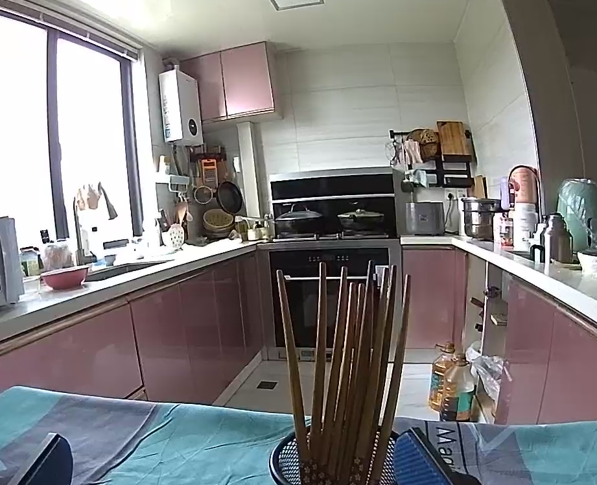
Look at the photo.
So is the spot at pixel (430, 299) further from the camera than 2 m, would you say? Write 1 for yes and 0 for no.
Answer:
1
Give the 3D distance separating the spot at pixel (281, 484) and the spot at pixel (220, 297). I need it in m.
Answer:
1.88 m.
What's the camera depth reading for the spot at pixel (386, 432)? I need it in m.
Answer:
0.23 m.
